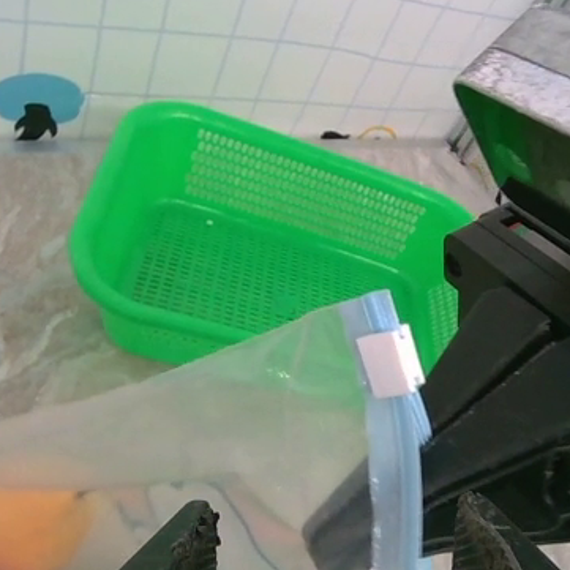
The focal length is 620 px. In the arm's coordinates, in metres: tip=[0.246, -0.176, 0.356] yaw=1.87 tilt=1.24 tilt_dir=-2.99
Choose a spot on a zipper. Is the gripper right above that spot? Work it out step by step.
Zipper: at (393, 536)
Going straight down, the gripper lands: below the picture
Offset right in the picture ≈ 0.028 m
Offset up in the picture ≈ 0.016 m
Picture right, in the arm's axes = (cos(yaw), sin(yaw)) = (cos(1.87), sin(1.87)) = (-0.295, 0.956)
Picture up, in the arm's axes = (-sin(yaw), cos(yaw)) = (-0.956, -0.295)
Move = offset right × picture right + offset up × picture up = 0.028 × (-0.295, 0.956) + 0.016 × (-0.956, -0.295) = (-0.024, 0.022) m
Target = tip + move = (0.246, -0.176) + (-0.024, 0.022) = (0.222, -0.154) m
Length of the move = √((-0.024)² + 0.022²) = 0.033 m
Lined up (within 0.02 m)? 0.033 ≥ 0.02, so no
